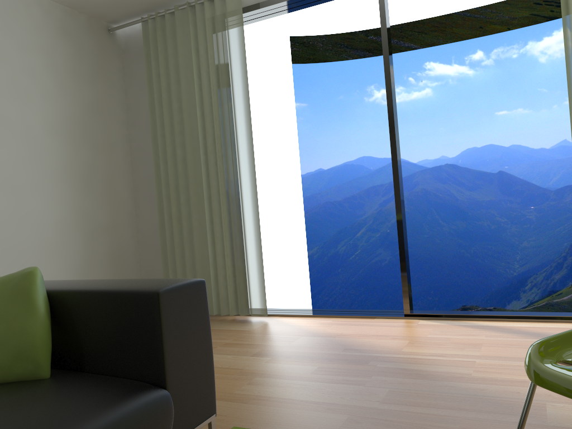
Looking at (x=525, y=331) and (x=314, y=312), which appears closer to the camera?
(x=525, y=331)

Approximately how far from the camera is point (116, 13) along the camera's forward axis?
167 inches

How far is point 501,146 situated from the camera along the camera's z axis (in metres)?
8.85

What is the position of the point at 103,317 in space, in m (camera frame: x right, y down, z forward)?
(-0.58, 0.33, 1.58)

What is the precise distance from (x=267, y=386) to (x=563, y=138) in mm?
7959

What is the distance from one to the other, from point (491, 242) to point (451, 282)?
40.6 inches

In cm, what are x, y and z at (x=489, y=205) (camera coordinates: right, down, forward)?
(368, -17, 898)

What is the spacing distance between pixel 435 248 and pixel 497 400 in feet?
25.1

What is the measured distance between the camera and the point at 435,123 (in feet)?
30.5

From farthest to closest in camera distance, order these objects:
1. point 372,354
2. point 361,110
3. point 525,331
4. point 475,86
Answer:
point 361,110 → point 475,86 → point 525,331 → point 372,354

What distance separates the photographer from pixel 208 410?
1651 mm

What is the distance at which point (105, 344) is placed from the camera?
158cm

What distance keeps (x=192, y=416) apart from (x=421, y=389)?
42.0 inches

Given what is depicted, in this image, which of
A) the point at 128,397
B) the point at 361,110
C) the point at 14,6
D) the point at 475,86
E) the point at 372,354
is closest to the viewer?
the point at 128,397

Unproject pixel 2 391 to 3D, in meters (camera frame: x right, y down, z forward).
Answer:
(-0.81, 0.50, 1.41)

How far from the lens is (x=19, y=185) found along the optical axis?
355cm

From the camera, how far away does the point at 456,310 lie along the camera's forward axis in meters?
9.26

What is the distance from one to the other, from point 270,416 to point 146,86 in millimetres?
3359

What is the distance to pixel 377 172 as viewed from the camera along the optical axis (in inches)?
379

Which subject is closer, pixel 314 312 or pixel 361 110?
pixel 314 312

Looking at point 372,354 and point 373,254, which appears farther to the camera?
point 373,254

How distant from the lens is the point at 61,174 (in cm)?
388

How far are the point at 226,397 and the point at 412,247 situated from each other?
304 inches
